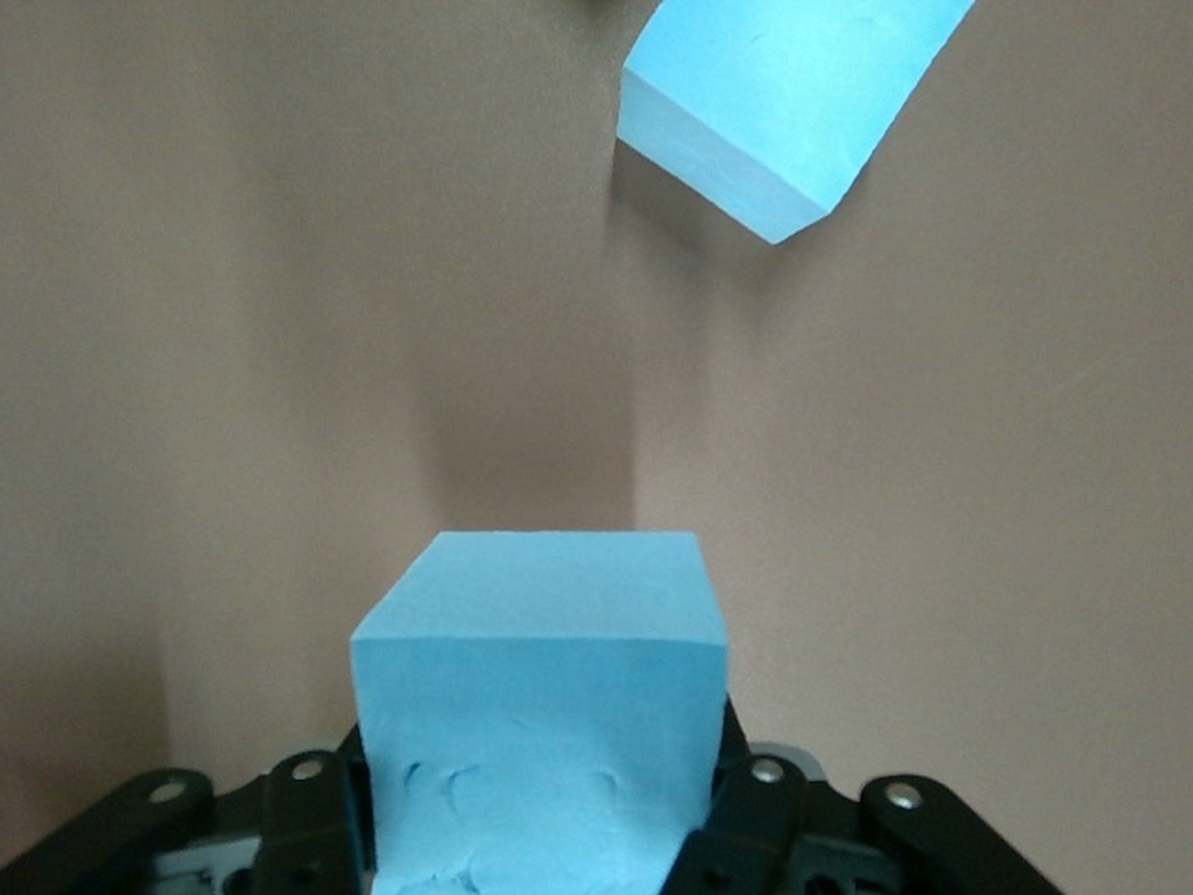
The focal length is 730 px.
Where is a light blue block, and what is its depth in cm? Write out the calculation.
Pixel: (541, 670)
Opposite edges: (358, 714), (722, 714)
Apparent size = 722 − 358 = 364 px
True size ≈ 5.9 cm
Distance from the camera = focal length × true size ÷ apparent size = 730 × 5.9 ÷ 364 = 11.8 cm
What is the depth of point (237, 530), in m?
0.243
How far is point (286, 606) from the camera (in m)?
0.248
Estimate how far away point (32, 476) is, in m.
0.240
